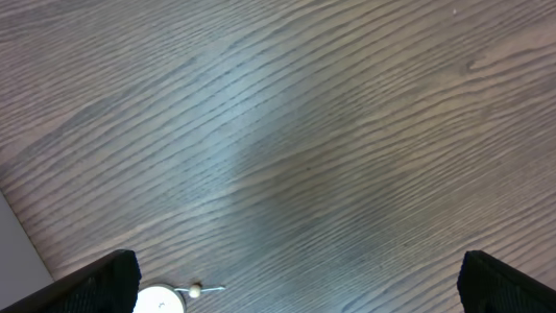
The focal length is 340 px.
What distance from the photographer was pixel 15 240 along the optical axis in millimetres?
312

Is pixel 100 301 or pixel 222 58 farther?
pixel 222 58

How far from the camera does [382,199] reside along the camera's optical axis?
33.8cm

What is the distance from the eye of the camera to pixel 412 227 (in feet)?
1.121

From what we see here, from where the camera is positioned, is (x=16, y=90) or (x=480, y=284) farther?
(x=16, y=90)

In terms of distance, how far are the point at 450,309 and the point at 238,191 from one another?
0.835 ft

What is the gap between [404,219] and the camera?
340 millimetres

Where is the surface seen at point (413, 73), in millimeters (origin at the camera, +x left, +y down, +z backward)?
(-136, -83, -331)

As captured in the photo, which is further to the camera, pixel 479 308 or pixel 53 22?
pixel 53 22

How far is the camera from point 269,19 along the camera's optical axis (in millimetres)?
319

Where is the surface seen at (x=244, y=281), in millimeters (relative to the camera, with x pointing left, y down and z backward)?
(32, 122, -336)

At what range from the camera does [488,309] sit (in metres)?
0.080

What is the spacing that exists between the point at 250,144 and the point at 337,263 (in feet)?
0.482

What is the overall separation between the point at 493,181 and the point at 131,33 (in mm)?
388

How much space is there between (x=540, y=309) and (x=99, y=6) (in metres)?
0.366

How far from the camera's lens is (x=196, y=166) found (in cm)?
32.5

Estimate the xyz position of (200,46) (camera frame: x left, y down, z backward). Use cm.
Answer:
(7.2, -10.3, -31.8)

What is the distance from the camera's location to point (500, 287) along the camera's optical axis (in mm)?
75

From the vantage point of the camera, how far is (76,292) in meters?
0.073

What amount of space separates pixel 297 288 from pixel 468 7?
0.332 metres

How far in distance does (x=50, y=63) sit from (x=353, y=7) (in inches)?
11.27
